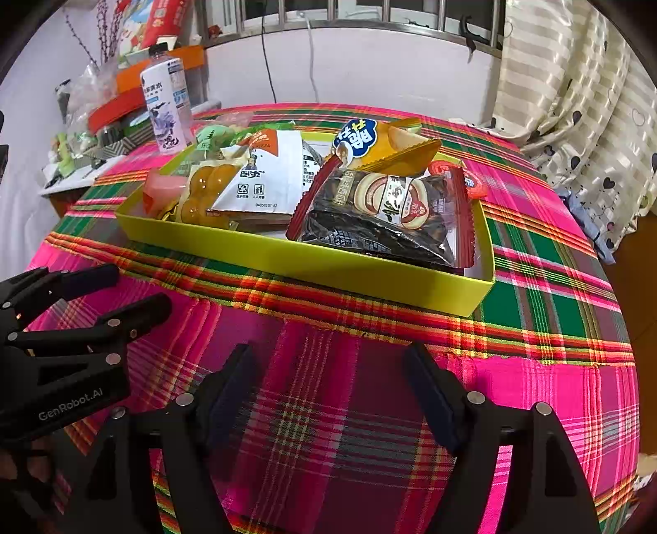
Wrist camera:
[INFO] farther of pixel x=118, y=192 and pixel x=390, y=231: Pixel x=118, y=192
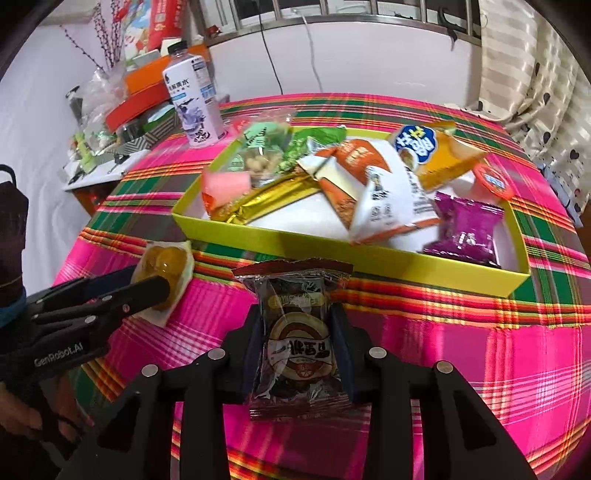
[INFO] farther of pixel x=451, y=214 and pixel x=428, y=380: Pixel x=451, y=214
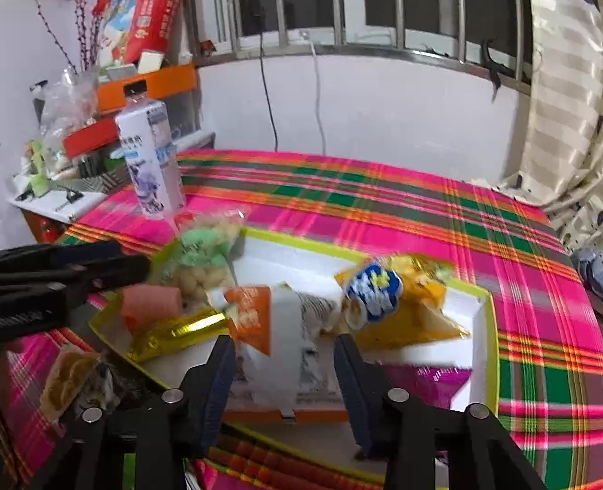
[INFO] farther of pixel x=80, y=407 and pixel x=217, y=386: Pixel x=80, y=407
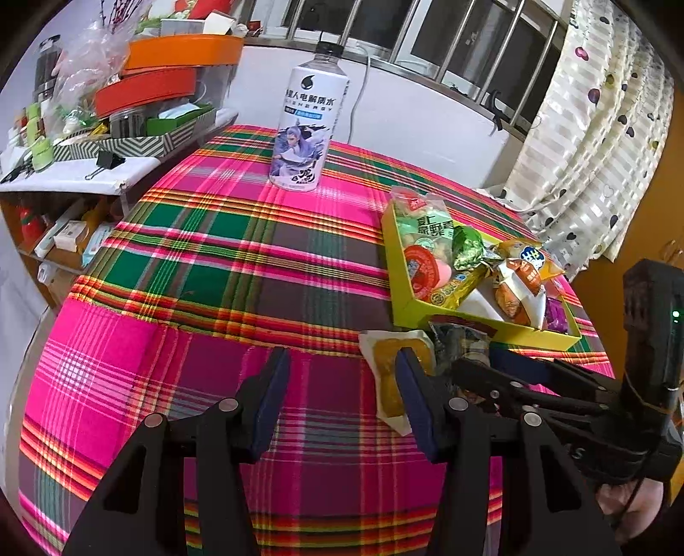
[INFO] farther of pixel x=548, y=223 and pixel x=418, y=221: Pixel x=548, y=223
